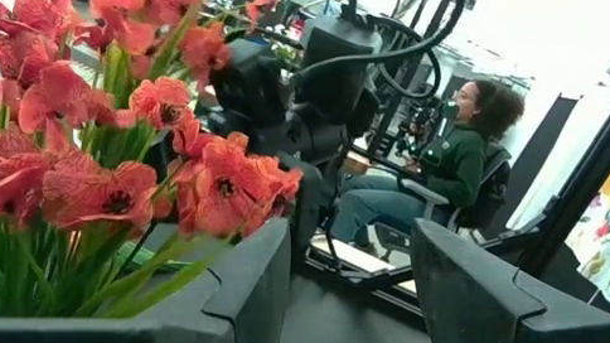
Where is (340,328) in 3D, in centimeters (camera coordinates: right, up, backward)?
(5.3, -22.9, -59.4)

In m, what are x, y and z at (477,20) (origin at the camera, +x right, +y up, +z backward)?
(2.129, 1.863, -4.953)

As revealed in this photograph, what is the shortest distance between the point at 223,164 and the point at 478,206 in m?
2.247

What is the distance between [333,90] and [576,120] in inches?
161.39

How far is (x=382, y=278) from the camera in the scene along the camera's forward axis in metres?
0.701

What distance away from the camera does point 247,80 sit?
0.268 metres

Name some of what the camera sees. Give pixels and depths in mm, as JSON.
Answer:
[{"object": "seated person", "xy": [448, 165], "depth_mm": 2101}]

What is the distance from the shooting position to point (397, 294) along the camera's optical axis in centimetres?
72.6

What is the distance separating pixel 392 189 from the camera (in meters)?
2.231

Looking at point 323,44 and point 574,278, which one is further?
point 574,278

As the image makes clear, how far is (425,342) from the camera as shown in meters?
0.651

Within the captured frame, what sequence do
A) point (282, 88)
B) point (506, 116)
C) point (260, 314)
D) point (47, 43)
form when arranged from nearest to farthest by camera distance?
point (260, 314) < point (47, 43) < point (282, 88) < point (506, 116)

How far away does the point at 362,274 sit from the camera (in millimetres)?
727

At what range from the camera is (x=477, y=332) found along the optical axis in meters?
0.070

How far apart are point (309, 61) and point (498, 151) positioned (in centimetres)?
211.8

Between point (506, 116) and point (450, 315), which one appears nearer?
point (450, 315)

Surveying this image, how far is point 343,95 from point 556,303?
27.7 cm

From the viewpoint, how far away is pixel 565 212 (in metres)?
0.621
